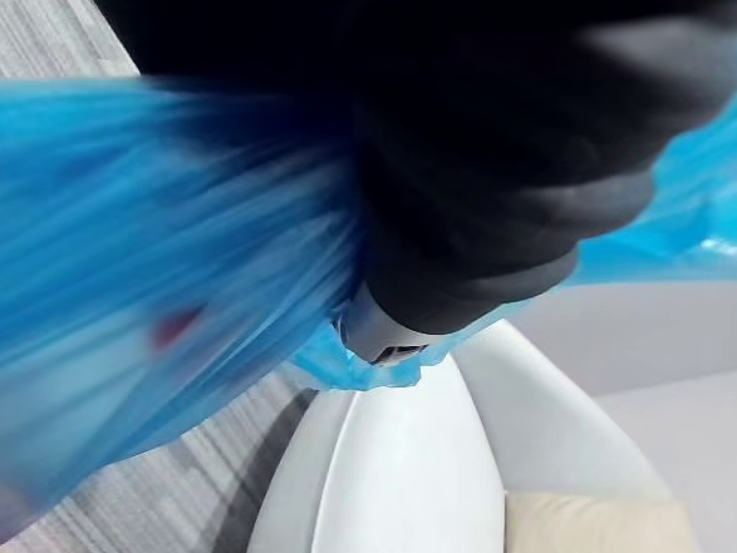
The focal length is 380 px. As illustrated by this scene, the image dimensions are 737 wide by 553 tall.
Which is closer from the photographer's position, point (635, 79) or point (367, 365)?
point (635, 79)

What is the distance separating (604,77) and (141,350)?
84 mm

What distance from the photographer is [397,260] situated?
0.250 feet

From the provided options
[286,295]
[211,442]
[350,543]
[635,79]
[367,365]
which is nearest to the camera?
[635,79]

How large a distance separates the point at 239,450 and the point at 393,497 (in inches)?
16.09

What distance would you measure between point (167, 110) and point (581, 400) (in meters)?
1.025

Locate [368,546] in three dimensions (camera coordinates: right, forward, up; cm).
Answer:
(-0.1, 45.1, -32.9)

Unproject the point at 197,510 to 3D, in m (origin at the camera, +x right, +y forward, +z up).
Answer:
(-0.307, 0.674, -0.422)

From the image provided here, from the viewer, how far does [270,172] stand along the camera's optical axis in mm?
70

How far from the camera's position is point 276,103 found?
0.213 feet

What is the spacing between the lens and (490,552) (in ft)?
2.207

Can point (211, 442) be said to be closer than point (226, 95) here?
No

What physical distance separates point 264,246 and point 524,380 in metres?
0.902

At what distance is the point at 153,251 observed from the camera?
6.6 cm

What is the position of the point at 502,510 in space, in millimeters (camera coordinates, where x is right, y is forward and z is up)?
(290, 796, -508)

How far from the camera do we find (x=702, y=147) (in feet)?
0.370

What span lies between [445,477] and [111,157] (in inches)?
27.45

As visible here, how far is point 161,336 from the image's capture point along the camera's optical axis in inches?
3.02

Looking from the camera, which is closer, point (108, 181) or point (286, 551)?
point (108, 181)

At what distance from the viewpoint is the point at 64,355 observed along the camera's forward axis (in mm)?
61

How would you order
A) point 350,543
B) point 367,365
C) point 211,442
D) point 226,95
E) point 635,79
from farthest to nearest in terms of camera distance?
point 211,442
point 350,543
point 367,365
point 226,95
point 635,79

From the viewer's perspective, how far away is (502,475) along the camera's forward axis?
88.8cm

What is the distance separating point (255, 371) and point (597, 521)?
34.44 inches
